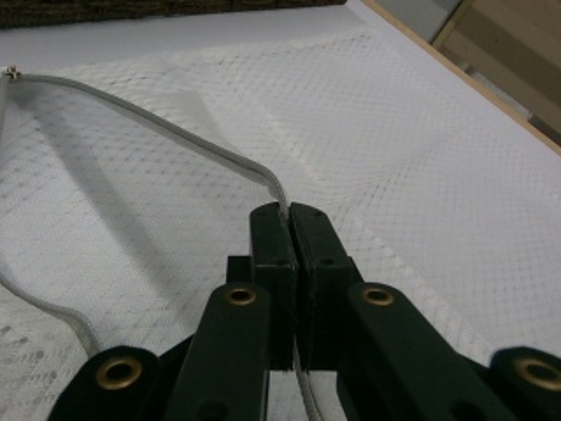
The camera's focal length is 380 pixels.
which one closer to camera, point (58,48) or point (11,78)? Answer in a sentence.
Of point (58,48) and point (11,78), the camera is closer to point (11,78).

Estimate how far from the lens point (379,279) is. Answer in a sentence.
The image puts point (379,279) at a depth of 18.6 cm.

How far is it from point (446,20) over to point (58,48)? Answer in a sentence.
Point (446,20) and point (58,48) are 134.0 cm apart.

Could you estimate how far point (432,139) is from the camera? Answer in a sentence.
In camera coordinates, point (432,139) has a depth of 28.7 cm.

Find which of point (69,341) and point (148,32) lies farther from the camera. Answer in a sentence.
Comparing point (148,32) and point (69,341), the more distant object is point (148,32).

